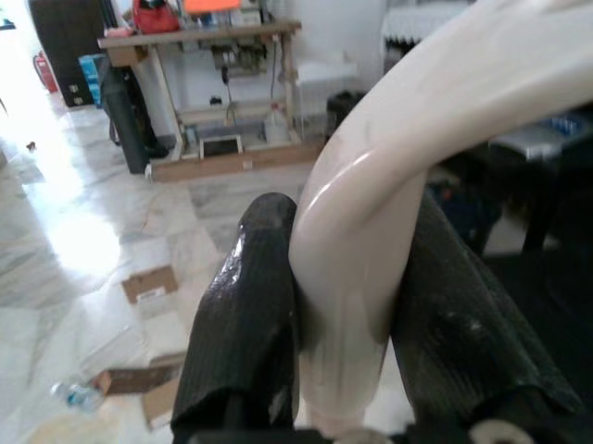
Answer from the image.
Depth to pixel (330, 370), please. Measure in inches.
3.4 in.

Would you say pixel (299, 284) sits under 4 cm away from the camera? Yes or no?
No

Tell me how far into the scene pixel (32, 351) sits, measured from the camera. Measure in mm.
Maybe 1090 mm.

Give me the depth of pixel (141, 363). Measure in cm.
Roughly 102.6 cm from the viewpoint.

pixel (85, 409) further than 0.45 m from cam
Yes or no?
Yes

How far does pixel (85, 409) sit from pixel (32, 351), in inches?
It comes to 12.5 in.

